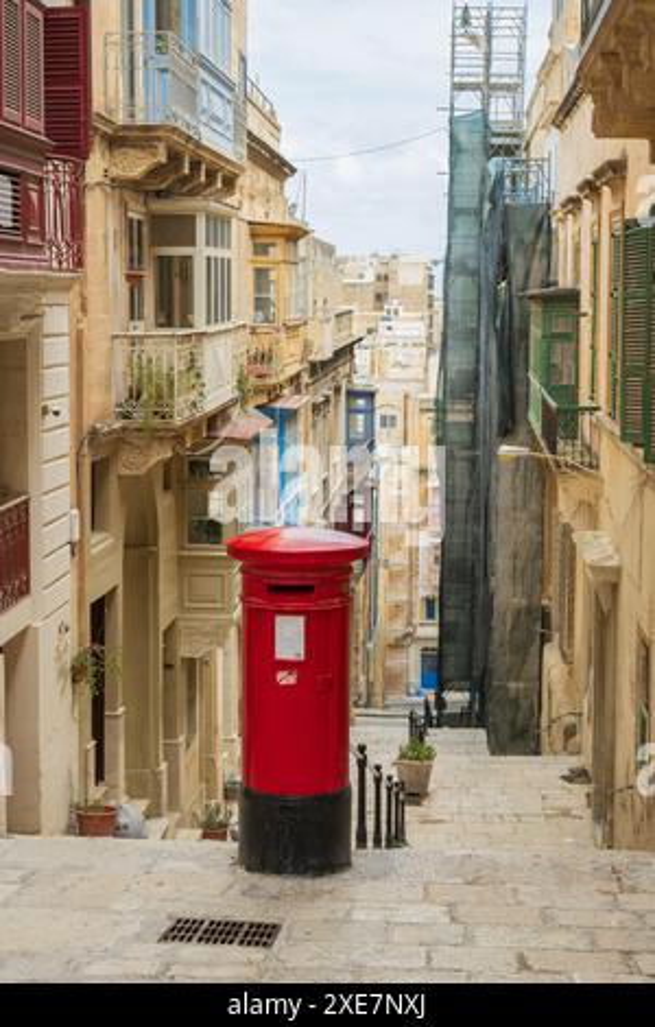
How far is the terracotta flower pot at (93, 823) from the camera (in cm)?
1309.4
